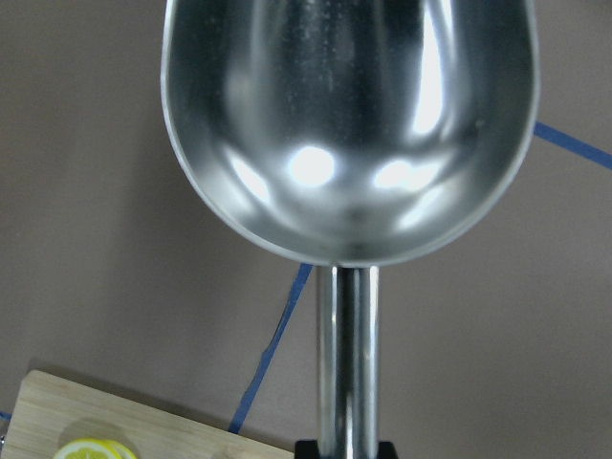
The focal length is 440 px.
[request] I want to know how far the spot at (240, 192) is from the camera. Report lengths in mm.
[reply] 131 millimeters
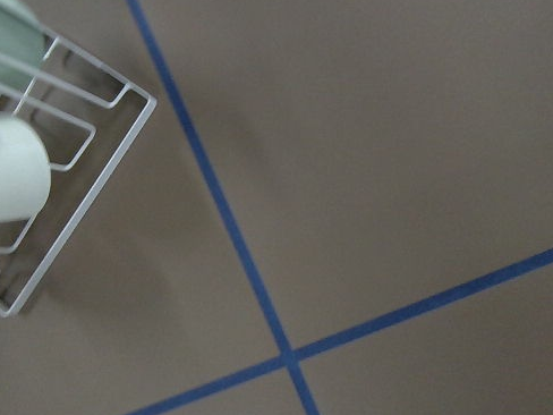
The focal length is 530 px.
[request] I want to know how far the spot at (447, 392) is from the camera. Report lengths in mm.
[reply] 391 millimeters
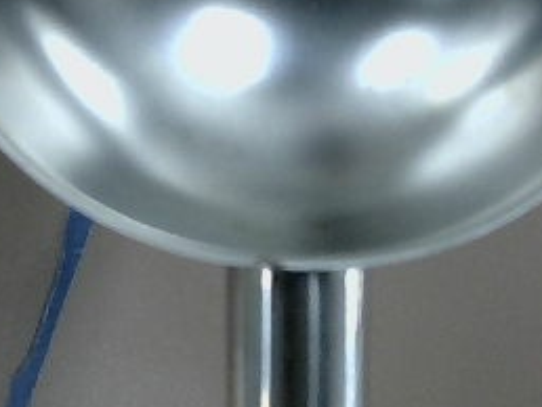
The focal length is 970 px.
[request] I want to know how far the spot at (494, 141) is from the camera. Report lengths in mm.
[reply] 135 millimeters
